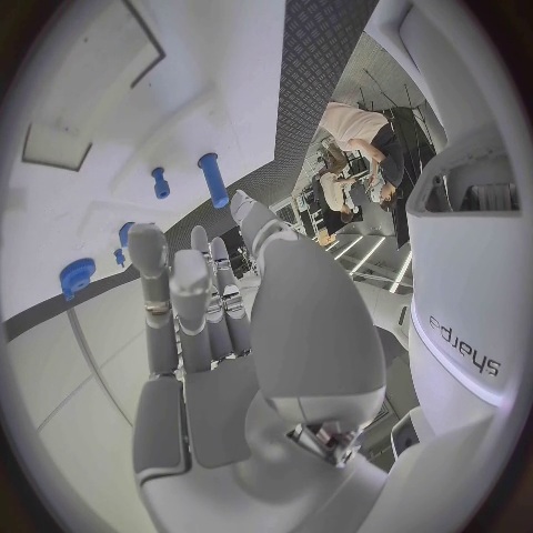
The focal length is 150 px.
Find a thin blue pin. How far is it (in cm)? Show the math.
Position in the image: (208, 163)
Edge pixels: (205, 154), (220, 206)
Size in the image = √((220 − 205)² + (206 − 154)²) = 54 px
True size ≈ 4.6 cm
Distance = focal length × true size / size in the image = 150 × 4.6 / 54 = 12.8 cm
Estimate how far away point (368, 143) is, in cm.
97.0
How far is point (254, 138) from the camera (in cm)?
14.6
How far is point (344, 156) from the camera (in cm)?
171.5
